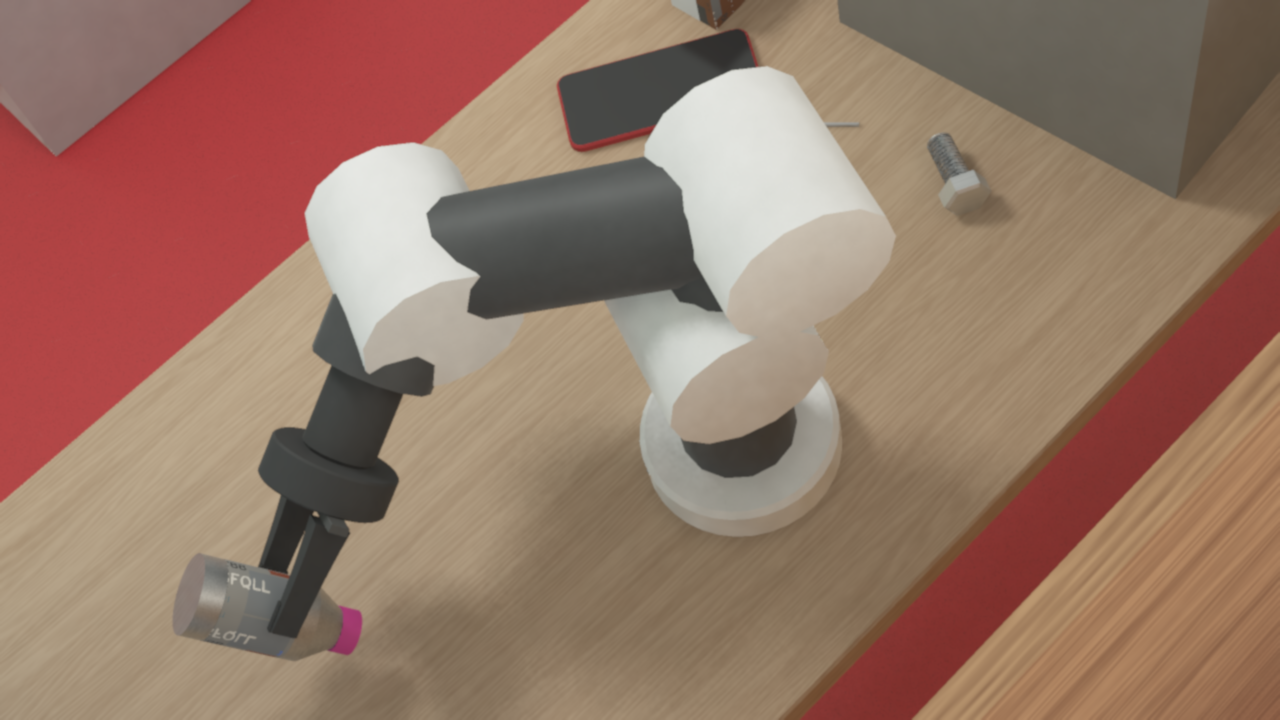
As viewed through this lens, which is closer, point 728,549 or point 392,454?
point 728,549

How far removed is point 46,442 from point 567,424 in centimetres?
113.4

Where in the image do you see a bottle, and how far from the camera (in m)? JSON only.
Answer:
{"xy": [248, 610], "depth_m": 1.078}

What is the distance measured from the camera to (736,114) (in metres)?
0.952

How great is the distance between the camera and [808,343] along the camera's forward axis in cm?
101.0

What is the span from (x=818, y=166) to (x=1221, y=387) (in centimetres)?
113.0

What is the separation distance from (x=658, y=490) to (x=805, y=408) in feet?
0.371

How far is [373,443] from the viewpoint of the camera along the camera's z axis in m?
1.080

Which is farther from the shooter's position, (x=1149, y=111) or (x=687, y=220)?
(x=1149, y=111)

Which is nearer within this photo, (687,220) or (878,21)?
(687,220)

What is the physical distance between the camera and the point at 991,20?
4.038ft

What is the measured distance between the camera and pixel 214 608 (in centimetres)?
106.8

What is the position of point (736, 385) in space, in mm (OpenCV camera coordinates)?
(56, 15, 1013)

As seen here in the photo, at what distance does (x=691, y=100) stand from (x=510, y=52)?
55.21 inches

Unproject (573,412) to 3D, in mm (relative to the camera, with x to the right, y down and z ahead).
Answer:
(-47, 37, 1240)

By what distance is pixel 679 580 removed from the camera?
3.815ft

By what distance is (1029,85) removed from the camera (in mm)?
1259

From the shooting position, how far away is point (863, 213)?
92.6 centimetres
